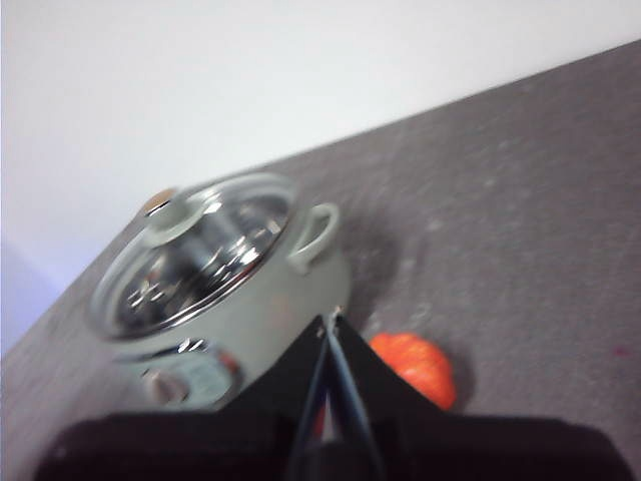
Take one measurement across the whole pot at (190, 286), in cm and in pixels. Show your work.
True size ≈ 21.4 cm
Opposite edges: (117, 358), (308, 204)
Size in pixels = √((308 − 117)² + (358 − 204)²) = 245 px
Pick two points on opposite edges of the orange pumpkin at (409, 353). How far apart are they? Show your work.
True size ≈ 6.8 cm
Opposite edges: (383, 332), (454, 391)
Size in pixels = √((454 − 383)² + (391 − 332)²) = 92 px
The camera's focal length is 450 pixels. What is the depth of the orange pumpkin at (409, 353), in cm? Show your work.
Distance = focal length × true size ÷ size in pixels = 450 × 6.8 ÷ 92 = 33.3 cm
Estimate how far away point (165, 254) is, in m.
0.432
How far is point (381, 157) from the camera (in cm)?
73.5
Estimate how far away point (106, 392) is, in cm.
57.7
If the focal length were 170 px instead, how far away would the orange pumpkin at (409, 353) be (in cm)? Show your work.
Distance = focal length × true size ÷ size in pixels = 170 × 6.8 ÷ 92 = 12.6 cm
